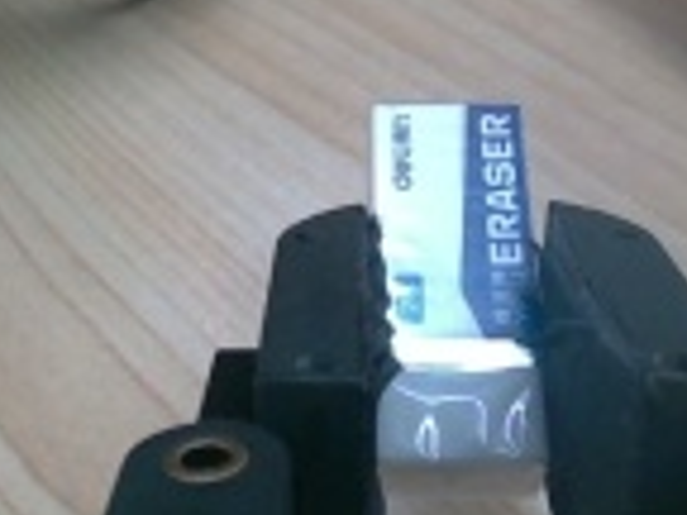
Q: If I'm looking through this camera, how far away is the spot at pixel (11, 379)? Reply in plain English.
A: Roughly 15.0 cm.
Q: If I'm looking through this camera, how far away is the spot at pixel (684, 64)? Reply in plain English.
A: It's roughly 16.7 cm from the lens.
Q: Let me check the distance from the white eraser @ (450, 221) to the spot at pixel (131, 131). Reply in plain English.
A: It's about 9.0 cm.
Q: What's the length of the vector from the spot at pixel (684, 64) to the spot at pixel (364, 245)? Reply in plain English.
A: Around 9.5 cm, point to point.
